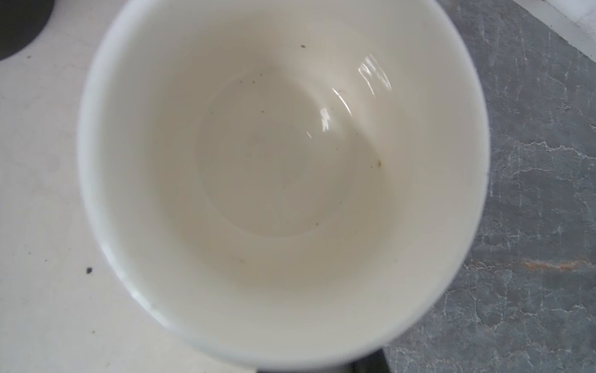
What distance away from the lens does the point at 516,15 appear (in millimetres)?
197

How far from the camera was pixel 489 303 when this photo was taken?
0.19 meters

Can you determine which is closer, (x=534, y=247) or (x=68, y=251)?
(x=68, y=251)

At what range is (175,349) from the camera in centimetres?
15.3

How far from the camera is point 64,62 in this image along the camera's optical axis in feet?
0.47

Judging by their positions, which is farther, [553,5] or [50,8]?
[553,5]

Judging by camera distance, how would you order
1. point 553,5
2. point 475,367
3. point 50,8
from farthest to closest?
point 553,5 → point 475,367 → point 50,8

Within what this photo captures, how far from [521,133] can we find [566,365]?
162mm

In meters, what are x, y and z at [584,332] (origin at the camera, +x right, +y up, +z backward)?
(0.218, -0.104, -0.207)

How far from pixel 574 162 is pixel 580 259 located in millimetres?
71

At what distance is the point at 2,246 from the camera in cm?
14.0

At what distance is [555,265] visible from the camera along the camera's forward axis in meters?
0.20

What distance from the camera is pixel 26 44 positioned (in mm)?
140

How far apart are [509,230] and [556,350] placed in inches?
3.56

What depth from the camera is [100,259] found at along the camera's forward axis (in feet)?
0.48

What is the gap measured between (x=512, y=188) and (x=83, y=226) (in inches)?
10.33

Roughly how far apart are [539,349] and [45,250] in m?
0.30

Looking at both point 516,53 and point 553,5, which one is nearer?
point 516,53

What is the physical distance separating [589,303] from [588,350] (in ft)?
0.10

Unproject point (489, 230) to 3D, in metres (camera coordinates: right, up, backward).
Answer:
(0.134, -0.029, -0.191)

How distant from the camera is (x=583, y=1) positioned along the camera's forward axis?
0.21 metres

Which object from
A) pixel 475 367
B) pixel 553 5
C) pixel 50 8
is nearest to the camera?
pixel 50 8

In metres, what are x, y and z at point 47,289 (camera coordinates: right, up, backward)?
(-0.111, -0.042, -0.144)
